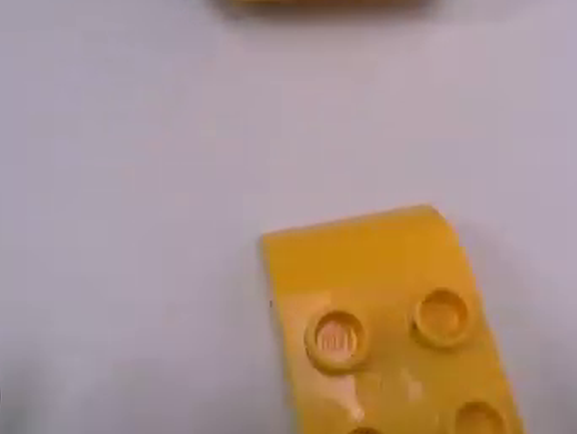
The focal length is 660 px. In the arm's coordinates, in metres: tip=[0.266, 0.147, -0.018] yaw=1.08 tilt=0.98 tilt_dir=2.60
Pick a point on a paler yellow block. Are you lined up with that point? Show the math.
Paler yellow block: at (407, 414)
Going straight down, the gripper lands at: (303, 363)
Gap right in the image ≈ 0.015 m
Gap up in the image ≈ -0.007 m
Image right, in the arm's axes = (cos(yaw), sin(yaw)) = (cos(1.08), sin(1.08)) = (0.471, 0.882)
Image up, in the arm's axes = (-sin(yaw), cos(yaw)) = (-0.882, 0.471)
Move = gap right * image right + gap up * image up = 0.015 * (0.471, 0.882) + (-0.007) * (-0.882, 0.471) = (0.013, 0.010) m
Target = tip + move = (0.266, 0.147) + (0.013, 0.010) = (0.279, 0.157) m
Distance to move = sqrt(0.013^2 + 0.010^2) = 0.016 m
Lined up (within 0.02 m)? 0.016 < 0.02, so yes
